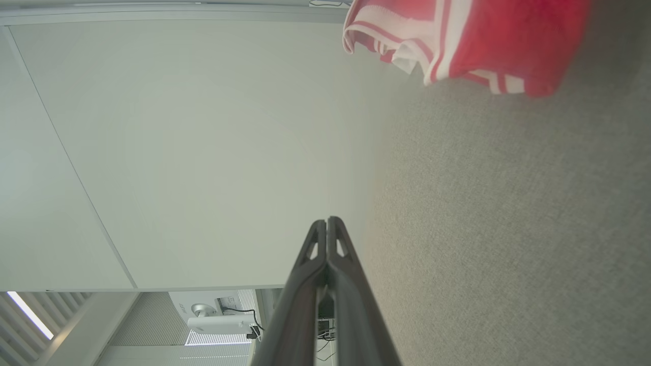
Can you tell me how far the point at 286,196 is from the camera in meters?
0.88

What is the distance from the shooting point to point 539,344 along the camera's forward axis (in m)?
0.15

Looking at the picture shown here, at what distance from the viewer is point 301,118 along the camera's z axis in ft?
2.47

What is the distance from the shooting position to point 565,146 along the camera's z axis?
126 millimetres

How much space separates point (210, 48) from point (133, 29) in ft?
0.62

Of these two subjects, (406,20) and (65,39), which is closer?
(406,20)

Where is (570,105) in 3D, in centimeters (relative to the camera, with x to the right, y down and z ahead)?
(12.5, -5.0, 12.2)

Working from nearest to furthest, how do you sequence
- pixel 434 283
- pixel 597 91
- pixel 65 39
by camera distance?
1. pixel 597 91
2. pixel 434 283
3. pixel 65 39

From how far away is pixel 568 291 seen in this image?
129 mm

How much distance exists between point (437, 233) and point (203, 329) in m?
1.47

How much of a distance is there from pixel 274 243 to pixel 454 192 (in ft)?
2.80

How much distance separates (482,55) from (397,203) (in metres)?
0.24

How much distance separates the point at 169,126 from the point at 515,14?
2.820ft

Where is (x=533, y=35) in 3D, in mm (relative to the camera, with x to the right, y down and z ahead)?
(81, -65, 93)

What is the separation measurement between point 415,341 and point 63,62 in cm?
101.8

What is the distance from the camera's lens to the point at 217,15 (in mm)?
624

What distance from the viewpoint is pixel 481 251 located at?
0.610 ft

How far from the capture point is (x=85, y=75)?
25.95 inches

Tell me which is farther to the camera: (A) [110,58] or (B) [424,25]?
(A) [110,58]

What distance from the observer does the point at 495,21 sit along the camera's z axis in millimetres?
99

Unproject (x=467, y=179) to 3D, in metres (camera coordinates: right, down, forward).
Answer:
(0.113, -0.019, 0.197)

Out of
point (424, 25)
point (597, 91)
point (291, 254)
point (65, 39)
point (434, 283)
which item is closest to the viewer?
point (597, 91)

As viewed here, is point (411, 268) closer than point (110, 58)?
Yes
